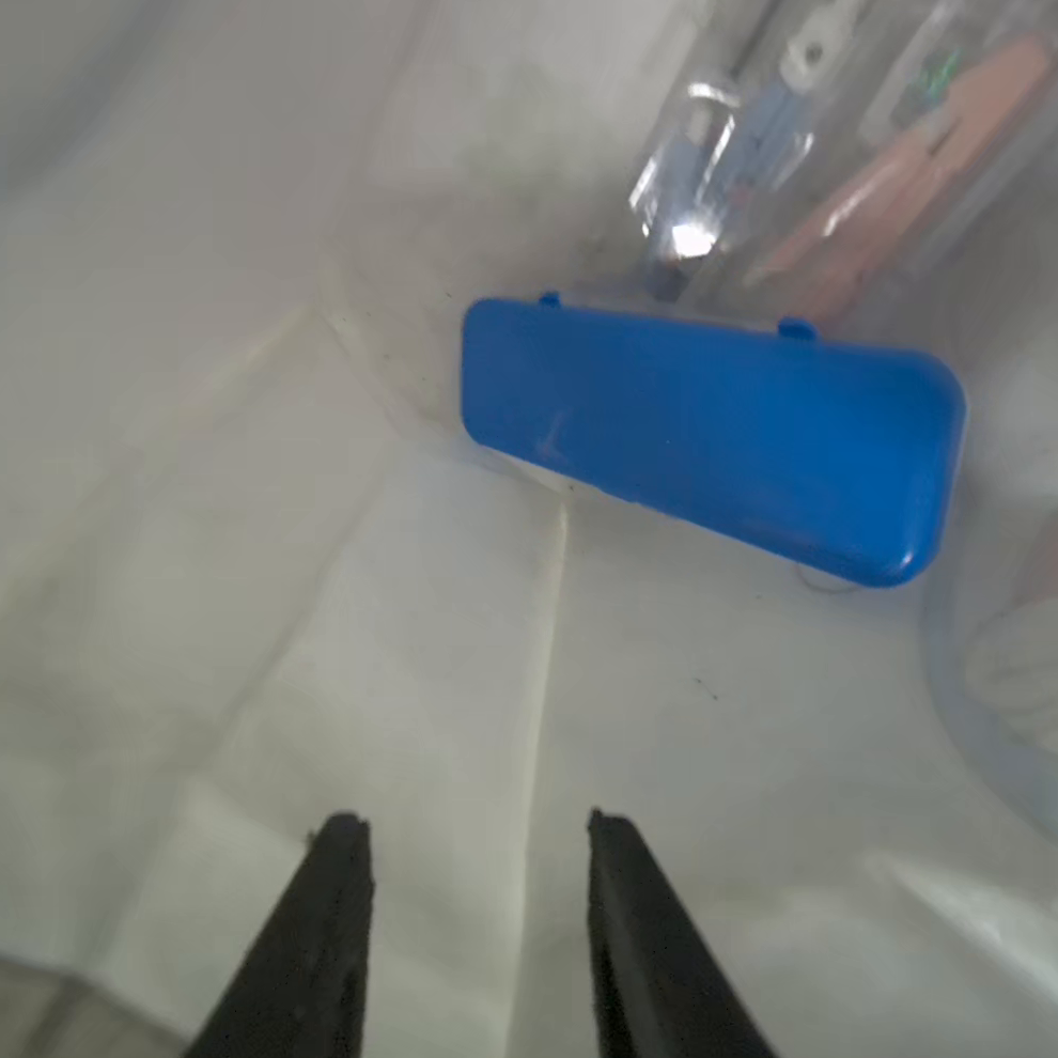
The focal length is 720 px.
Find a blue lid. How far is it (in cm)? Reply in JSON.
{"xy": [789, 441], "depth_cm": 16.4}
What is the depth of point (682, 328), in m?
0.184
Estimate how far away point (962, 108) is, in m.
0.188
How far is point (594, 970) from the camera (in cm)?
9.4
